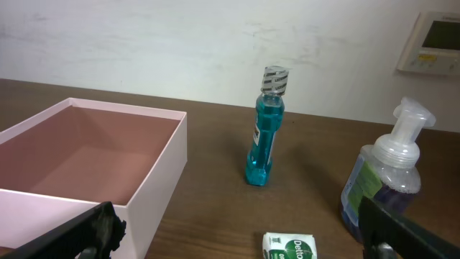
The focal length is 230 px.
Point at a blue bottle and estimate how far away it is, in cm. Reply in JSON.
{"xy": [269, 103], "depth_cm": 29.9}
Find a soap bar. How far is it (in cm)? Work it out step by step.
Pixel: (283, 245)
Edges: (262, 245), (315, 245)
Span in pixels = 315 - 262 = 53 px
Physical span ≈ 5.4 cm
Depth = focal length · physical span / span in pixels = 230 · 5.4 / 53 = 23.4 cm
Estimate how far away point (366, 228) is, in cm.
8.1
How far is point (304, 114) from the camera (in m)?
0.623
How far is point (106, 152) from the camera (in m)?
0.404
